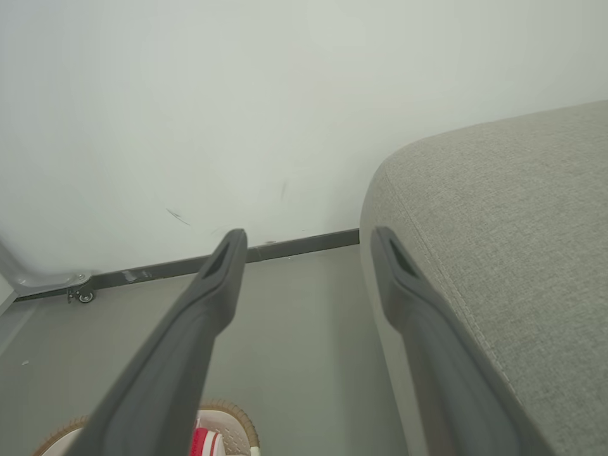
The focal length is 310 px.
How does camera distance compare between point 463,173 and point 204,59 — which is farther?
point 204,59

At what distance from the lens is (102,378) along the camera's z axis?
24.44 inches

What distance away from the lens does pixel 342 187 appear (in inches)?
29.13

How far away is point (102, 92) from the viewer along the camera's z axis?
1.997 feet

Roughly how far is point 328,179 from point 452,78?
302 millimetres

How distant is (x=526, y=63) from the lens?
597 millimetres

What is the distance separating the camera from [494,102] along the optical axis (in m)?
0.639

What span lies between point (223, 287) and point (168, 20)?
2.074ft

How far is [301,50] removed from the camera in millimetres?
581

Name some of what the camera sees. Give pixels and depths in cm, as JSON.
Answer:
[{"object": "basket", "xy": [225, 430], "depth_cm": 37.7}, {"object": "seat", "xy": [551, 253], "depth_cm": 21.1}]

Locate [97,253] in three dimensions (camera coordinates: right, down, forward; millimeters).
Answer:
(-558, 67, 817)

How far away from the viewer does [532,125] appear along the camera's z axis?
0.358 m

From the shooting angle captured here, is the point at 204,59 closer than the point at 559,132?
No

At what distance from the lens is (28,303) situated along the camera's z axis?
2.751 ft

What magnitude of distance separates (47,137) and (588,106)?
92.8 centimetres

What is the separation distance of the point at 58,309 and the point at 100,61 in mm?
672

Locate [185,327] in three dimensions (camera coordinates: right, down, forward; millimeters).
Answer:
(-29, 24, 73)

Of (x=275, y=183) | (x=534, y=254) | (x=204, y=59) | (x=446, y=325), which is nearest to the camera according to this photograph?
(x=446, y=325)
